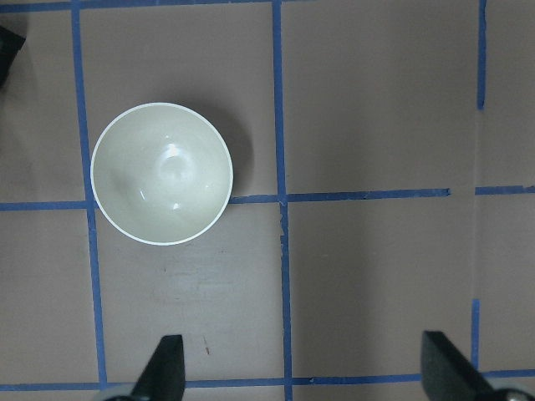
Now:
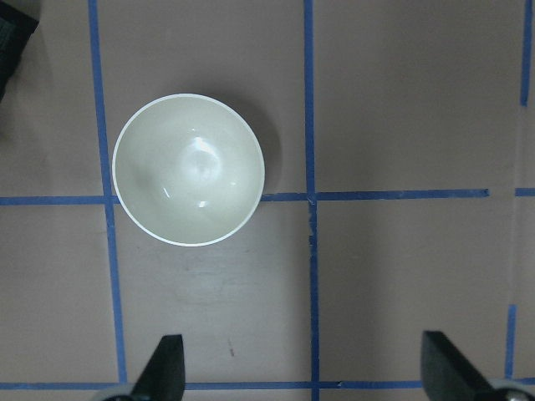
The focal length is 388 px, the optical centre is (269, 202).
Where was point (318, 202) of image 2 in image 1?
[289, 203]
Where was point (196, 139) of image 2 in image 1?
[170, 146]
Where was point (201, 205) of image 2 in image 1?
[175, 207]
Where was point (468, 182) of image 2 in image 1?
[429, 183]
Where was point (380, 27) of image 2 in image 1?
[342, 39]
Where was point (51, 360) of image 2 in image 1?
[34, 360]
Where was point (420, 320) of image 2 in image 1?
[389, 315]
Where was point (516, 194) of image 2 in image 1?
[476, 192]
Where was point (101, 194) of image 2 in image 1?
[83, 199]
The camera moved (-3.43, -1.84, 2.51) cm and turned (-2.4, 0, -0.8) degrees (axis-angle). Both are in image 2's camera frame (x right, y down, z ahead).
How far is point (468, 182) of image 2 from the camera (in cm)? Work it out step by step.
In image 1: (429, 183)
Lens distortion: small
With the camera's turn undone = (429, 183) rotated by (2.4, 0, 0.8) degrees = (430, 169)
Disparity in x = 430 − 468 = -38 px
Pixels from centre = 430 − 269 = 161 px
Depth = (focal length × move right − pixels from centre × move ahead) / disparity = (388 × (-3.43) − 161 × 2.51) / (-38) = (-1330.84 − 404.11) / (-38) = -1734.95 / (-38) = 45.7 cm
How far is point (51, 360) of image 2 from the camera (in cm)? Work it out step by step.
In image 1: (34, 360)
Lens distortion: small
With the camera's turn undone = (34, 360) rotated by (2.4, 0, 0.8) degrees = (36, 338)
Disparity in y = 338 − 360 = -22 px
Pixels from centre = 338 − 202 = 136 px
Depth = (focal length × move down − pixels from centre × move ahead) / disparity = (388 × (-1.84) − 136 × 2.51) / (-22) = (-713.92 − 341.36) / (-22) = -1055.28 / (-22) = 48.0 cm
